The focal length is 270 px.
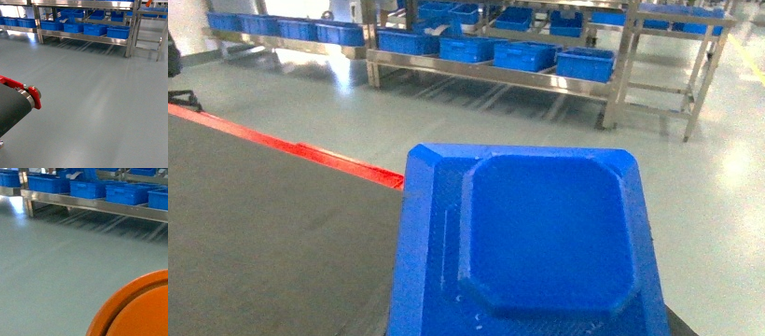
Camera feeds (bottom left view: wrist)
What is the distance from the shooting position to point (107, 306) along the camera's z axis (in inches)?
2.74

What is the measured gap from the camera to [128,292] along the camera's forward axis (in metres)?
0.070

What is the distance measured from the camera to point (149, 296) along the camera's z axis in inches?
2.70

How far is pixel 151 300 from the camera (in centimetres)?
6.9

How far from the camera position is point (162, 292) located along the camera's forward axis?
68mm
